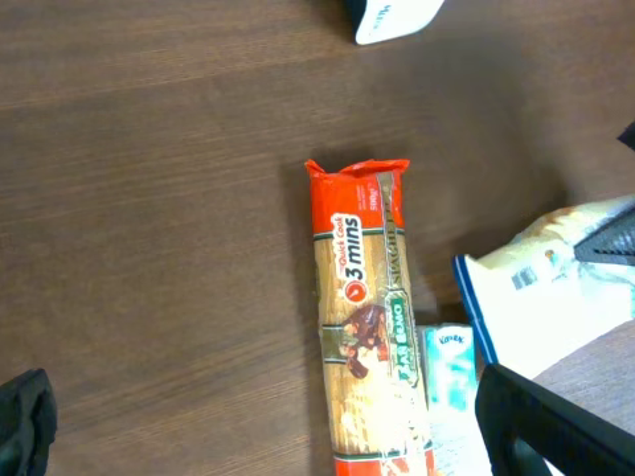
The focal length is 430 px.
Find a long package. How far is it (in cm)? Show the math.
Position in the image: (368, 335)
Opposite edges: (320, 322), (411, 314)
Size in the image = √((411 − 320)² + (322 − 314)²) = 91 px
Physical size ≈ 7.7 cm
Distance from the camera = focal length × physical size / size in the image = 430 × 7.7 / 91 = 36.4 cm
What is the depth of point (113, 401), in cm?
34.2
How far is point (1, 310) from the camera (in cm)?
33.7
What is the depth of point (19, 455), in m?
0.08
